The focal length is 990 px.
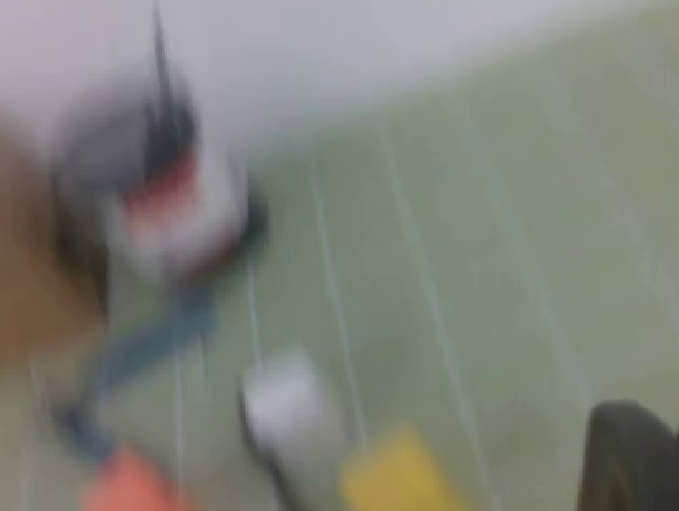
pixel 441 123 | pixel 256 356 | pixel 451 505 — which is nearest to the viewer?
pixel 451 505

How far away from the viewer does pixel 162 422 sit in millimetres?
513

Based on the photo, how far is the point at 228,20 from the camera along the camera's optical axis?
58.3 centimetres

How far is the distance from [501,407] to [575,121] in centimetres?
18.9

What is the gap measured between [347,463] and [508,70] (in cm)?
27.7

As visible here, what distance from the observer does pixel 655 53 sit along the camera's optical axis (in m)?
0.561

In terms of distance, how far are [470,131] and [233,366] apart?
0.194 m

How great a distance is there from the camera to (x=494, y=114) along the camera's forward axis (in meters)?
0.583

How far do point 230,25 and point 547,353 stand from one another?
0.275 meters

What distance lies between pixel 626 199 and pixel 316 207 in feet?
0.595

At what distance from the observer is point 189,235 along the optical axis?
55.0 cm

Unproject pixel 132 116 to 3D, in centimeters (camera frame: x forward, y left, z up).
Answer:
(54.9, 11.5, 7.7)

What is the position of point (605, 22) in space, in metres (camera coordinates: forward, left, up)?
(0.599, -0.154, 0.136)

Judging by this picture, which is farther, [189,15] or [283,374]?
[189,15]

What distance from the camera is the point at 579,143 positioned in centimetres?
53.6

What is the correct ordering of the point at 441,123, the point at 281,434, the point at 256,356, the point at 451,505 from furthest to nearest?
the point at 441,123
the point at 256,356
the point at 281,434
the point at 451,505

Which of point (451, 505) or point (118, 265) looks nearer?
point (451, 505)

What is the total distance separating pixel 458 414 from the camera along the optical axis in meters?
0.440

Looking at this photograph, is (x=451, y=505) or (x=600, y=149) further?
(x=600, y=149)

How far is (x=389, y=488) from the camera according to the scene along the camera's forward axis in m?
0.384

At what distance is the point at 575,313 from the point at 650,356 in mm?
42

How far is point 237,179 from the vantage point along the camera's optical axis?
57.3cm

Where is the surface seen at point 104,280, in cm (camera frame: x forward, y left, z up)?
(61.0, 14.6, -1.5)
